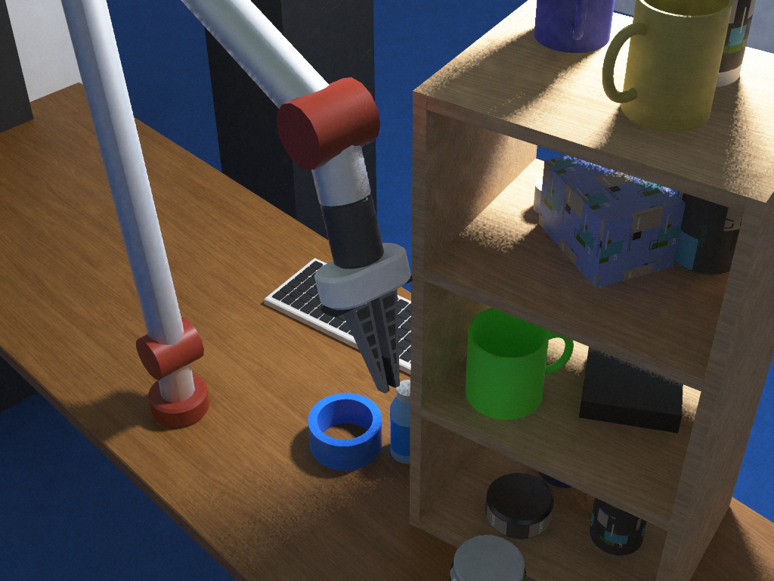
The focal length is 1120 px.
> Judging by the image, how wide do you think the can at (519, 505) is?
Around 0.08 m.
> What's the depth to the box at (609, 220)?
Around 1.09 m.
